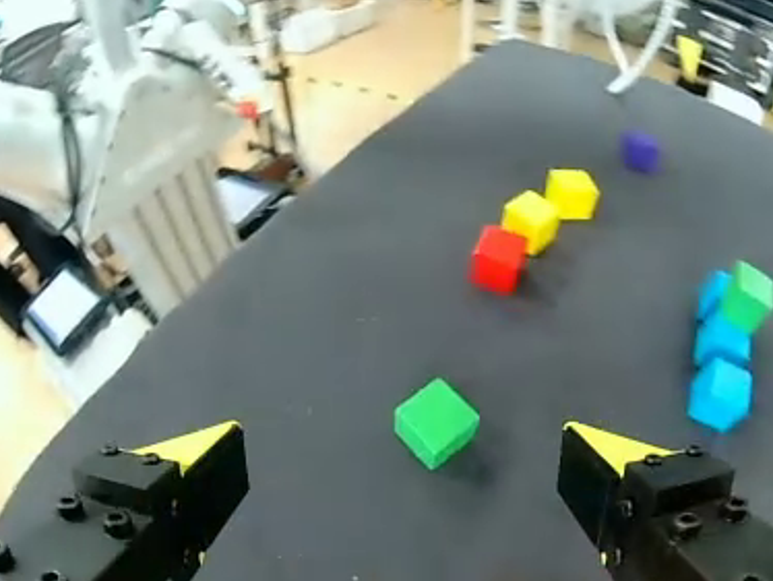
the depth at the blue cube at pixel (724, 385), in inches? 8.2 in
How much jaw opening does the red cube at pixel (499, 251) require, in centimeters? 3.3 cm
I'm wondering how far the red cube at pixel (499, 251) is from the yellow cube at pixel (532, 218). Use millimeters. 45 mm
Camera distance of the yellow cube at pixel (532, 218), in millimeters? 301 mm
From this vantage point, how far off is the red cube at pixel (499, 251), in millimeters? 277 mm
